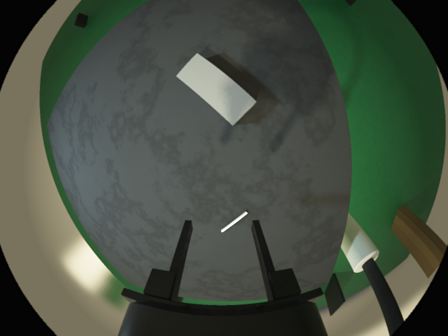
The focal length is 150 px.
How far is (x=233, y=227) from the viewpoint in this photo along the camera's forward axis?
222 mm

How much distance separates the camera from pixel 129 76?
0.168 metres

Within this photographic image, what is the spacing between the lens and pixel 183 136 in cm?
18.7

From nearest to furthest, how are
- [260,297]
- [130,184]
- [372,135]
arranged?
[130,184]
[260,297]
[372,135]

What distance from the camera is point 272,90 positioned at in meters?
0.154

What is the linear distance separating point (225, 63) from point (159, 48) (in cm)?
10.7

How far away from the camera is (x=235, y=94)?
142 mm

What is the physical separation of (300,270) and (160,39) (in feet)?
1.659

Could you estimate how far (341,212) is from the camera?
18.8cm

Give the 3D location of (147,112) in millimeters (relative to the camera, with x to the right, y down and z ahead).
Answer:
(-112, -81, 183)

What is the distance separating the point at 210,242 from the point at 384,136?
68.61 inches

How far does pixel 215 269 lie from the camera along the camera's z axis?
26.9cm

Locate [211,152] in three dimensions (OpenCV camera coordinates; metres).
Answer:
(-0.016, -0.020, 0.189)

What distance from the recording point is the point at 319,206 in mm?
190

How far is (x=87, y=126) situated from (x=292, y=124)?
0.379 meters

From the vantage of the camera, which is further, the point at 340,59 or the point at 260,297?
the point at 340,59

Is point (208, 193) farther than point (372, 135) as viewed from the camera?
No
